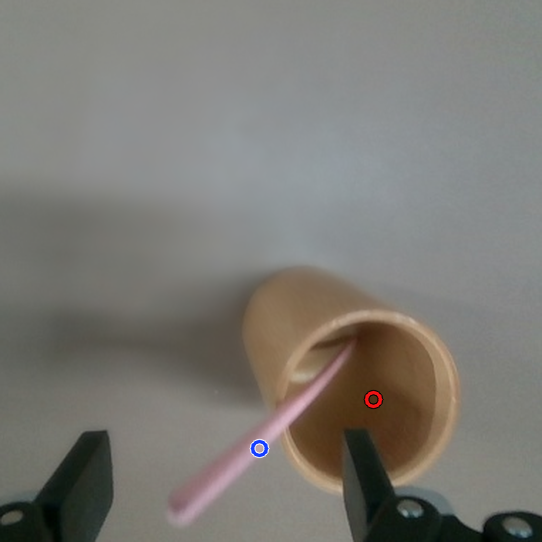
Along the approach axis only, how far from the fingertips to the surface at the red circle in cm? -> 11.4 centimeters
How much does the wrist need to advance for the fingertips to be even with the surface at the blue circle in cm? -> 2.8 centimeters
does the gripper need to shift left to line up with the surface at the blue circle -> Nope
